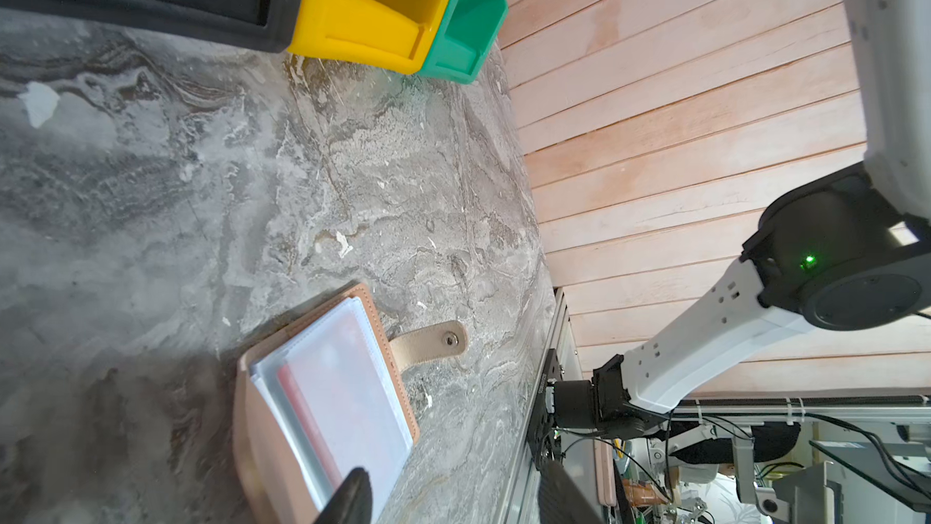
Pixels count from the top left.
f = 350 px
**To reach the yellow bin @ (376,27), how far do I go left or right, up or down, forward or back? A rough figure will do.**
Left: 4 centimeters, up: 12 centimeters, forward: 17 centimeters

**To reach the green bin @ (477,5), how far do I go left or right, up or down, forward or back? A rough figure will do.**
Right: 3 centimeters, up: 16 centimeters, forward: 33 centimeters

